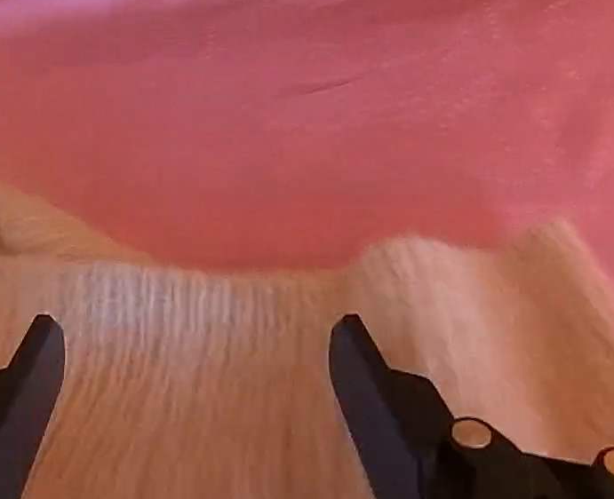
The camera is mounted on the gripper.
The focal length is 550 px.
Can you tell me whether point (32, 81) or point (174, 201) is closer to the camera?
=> point (174, 201)
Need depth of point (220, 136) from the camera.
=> around 10 inches
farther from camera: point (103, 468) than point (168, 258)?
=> nope
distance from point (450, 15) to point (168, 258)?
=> around 9 inches
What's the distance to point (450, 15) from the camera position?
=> around 12 inches
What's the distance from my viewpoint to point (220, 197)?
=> around 9 inches
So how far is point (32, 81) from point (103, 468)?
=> around 10 inches
